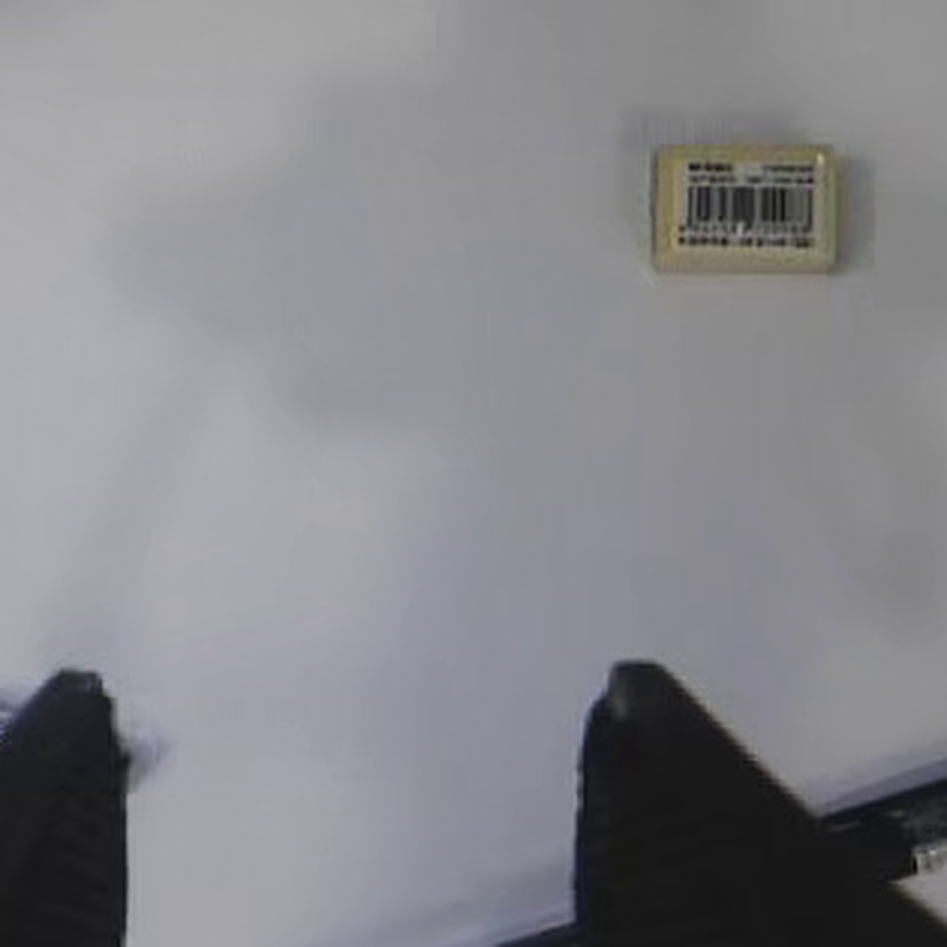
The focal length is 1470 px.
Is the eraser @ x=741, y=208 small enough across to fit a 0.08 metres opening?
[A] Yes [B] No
[A] Yes
